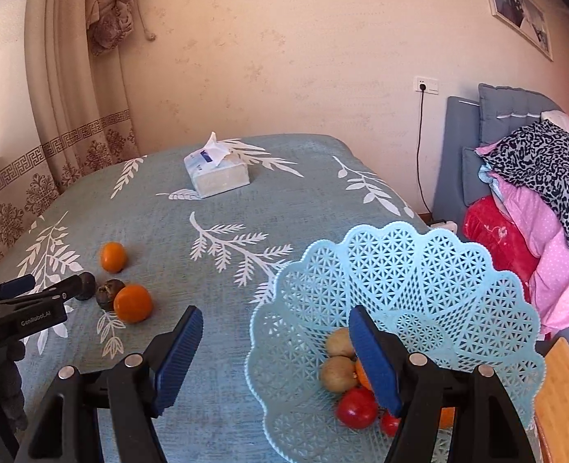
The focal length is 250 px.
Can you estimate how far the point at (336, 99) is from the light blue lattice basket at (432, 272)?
The direct distance between the light blue lattice basket at (432, 272) and the point at (336, 99) works out to 1.135 m.
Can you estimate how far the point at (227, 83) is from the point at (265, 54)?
The direct distance between the point at (265, 54) and the point at (227, 83) works out to 0.224 m.
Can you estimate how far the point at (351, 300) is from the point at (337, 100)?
The direct distance between the point at (337, 100) and the point at (351, 300) works out to 1.155 m.
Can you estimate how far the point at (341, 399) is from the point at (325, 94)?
The direct distance between the point at (325, 94) and the point at (341, 399) works out to 1.233 m.
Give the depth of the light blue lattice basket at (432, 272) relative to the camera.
The camera's distance to the light blue lattice basket at (432, 272) comes out to 0.203 m.
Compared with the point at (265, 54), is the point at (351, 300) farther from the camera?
no
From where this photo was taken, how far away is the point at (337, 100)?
The camera depth at the point at (337, 100) is 1.105 m.
